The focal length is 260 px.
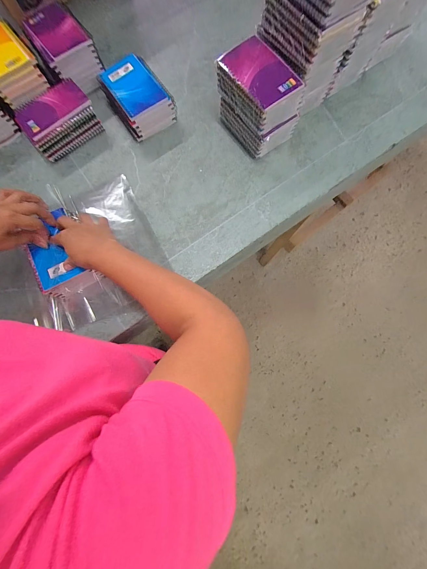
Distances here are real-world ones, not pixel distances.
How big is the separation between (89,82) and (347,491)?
172.5 centimetres

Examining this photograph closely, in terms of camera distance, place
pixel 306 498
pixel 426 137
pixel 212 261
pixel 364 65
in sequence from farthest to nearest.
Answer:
pixel 426 137 > pixel 306 498 > pixel 364 65 > pixel 212 261

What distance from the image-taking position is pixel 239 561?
43.86 inches

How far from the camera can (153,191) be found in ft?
1.735

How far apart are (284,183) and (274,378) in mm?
990

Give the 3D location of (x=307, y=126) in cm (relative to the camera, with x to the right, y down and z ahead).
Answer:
(19.8, -33.2, 54.2)

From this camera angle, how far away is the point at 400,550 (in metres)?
1.101

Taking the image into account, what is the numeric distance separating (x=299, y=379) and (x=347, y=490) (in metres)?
0.505

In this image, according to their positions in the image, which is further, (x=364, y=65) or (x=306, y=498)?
(x=306, y=498)

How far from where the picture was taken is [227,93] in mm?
481

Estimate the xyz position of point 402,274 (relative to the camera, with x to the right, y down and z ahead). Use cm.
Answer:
(97.7, -5.3, 134.0)

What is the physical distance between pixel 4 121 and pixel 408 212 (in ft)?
5.753

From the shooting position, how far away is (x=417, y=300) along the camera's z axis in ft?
4.319

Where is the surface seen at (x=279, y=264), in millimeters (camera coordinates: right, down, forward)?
(349, -105, 1358)

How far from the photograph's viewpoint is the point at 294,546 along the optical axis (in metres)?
1.114

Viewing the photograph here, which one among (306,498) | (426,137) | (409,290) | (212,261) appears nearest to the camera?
(212,261)

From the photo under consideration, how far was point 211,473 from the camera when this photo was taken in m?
0.150

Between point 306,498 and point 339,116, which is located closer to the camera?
point 339,116

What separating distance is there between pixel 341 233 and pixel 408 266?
37.6 cm

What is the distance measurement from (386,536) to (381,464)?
281mm

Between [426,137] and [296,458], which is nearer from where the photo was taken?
[296,458]

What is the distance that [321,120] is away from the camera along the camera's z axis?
1.780 feet

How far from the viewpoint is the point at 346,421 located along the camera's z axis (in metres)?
1.193
